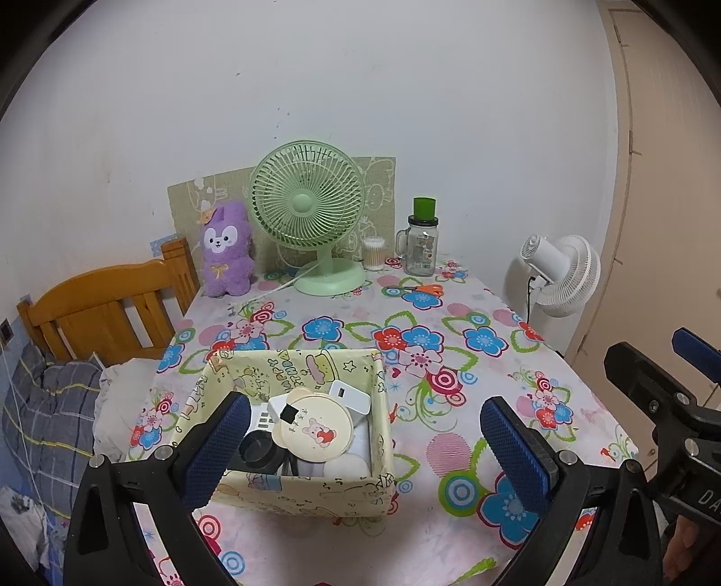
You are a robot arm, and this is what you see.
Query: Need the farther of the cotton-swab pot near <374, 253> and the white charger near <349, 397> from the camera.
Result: the cotton-swab pot
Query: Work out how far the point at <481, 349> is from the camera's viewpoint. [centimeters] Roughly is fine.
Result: about 43 cm
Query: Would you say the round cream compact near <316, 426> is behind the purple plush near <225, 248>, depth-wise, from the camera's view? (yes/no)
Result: no
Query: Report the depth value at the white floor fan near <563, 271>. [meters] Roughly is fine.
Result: about 0.69 m
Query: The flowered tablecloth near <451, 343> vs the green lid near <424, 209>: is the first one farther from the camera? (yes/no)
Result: no
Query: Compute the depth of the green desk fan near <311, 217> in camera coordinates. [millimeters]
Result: about 467 mm
